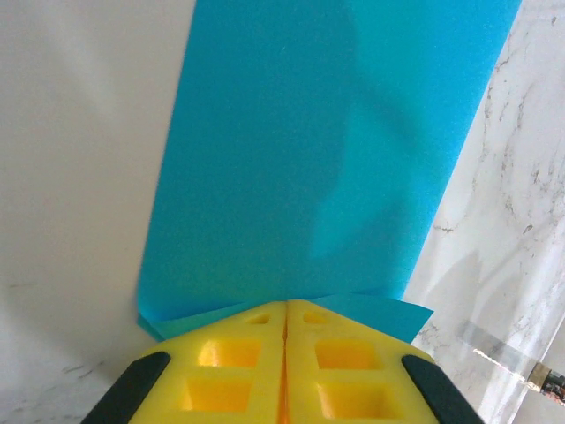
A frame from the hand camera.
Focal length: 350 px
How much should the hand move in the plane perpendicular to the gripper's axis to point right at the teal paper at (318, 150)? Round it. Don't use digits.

Right: one centimetre, up: five centimetres.

